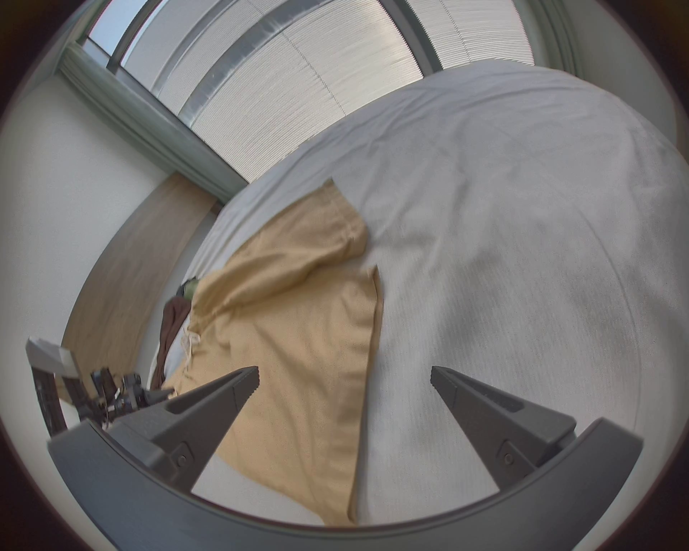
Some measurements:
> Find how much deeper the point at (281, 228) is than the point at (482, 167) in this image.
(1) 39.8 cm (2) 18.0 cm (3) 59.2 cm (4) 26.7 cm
(2)
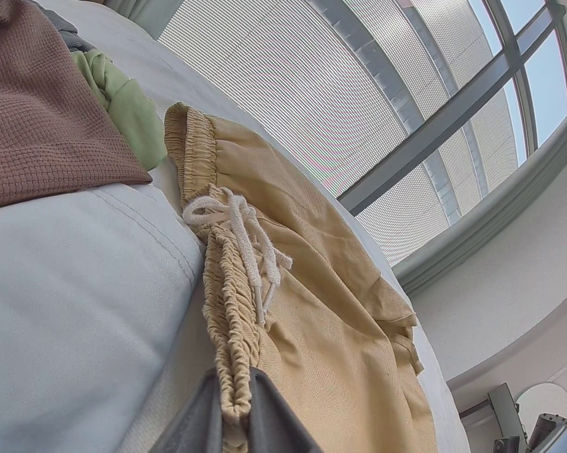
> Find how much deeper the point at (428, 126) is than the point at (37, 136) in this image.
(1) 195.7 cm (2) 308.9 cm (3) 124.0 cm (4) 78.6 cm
(3)
